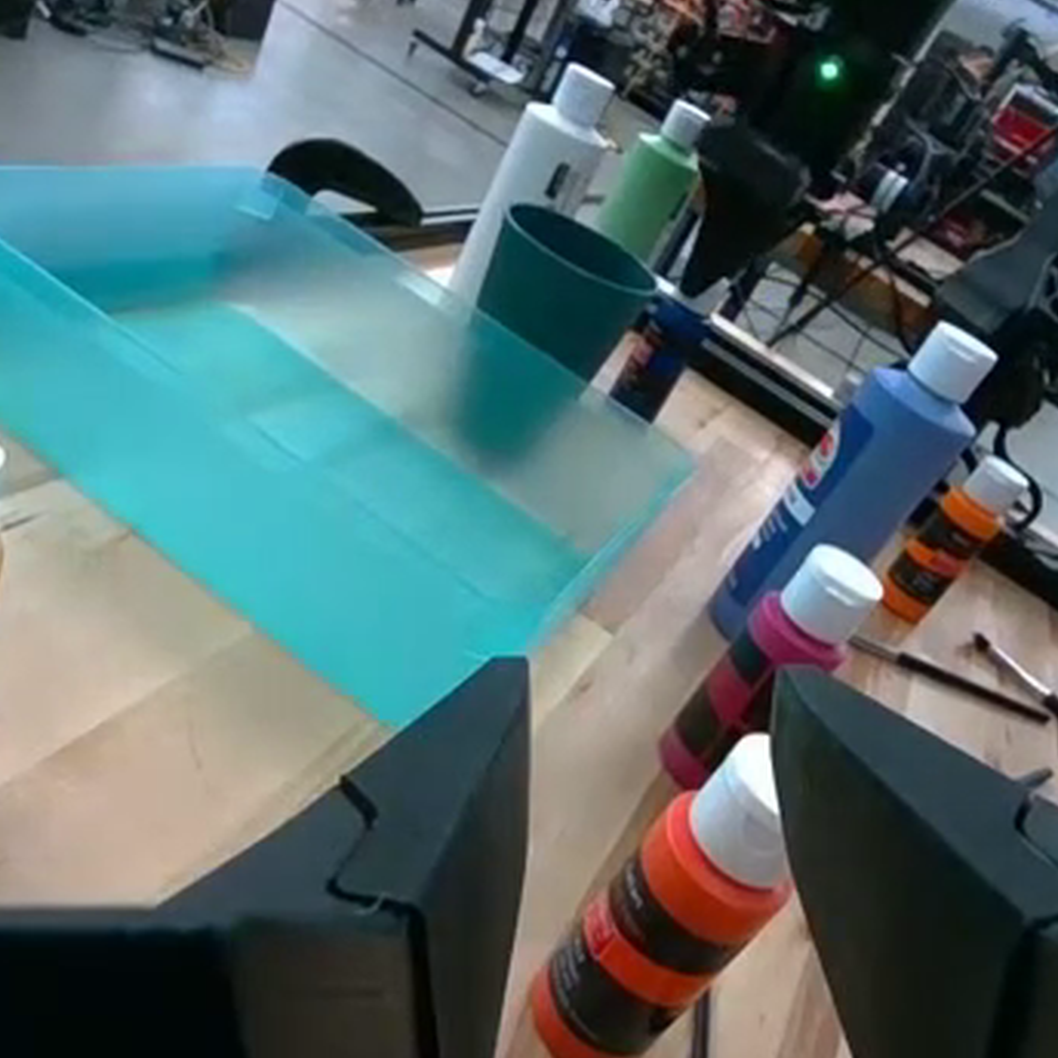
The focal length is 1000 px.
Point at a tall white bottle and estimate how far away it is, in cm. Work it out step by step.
Location: (555, 155)
Endpoints: (499, 172), (577, 208)
Size in pixels = √((577 − 499)² + (208 − 172)²) = 86 px
Real size ≈ 4.6 cm
Distance from the camera = focal length × real size ÷ size in pixels = 1000 × 4.6 ÷ 86 = 53.5 cm
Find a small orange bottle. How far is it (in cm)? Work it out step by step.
Location: (964, 524)
Endpoints: (887, 608), (1013, 469)
Size in pixels = √((1013 − 887)² + (608 − 469)²) = 188 px
Real size ≈ 10.4 cm
Distance from the camera = focal length × real size ÷ size in pixels = 1000 × 10.4 ÷ 188 = 55.3 cm
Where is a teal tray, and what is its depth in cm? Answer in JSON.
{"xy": [382, 475], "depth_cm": 45.8}
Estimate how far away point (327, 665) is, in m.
0.335
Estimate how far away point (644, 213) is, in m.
0.655
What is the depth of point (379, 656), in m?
0.330
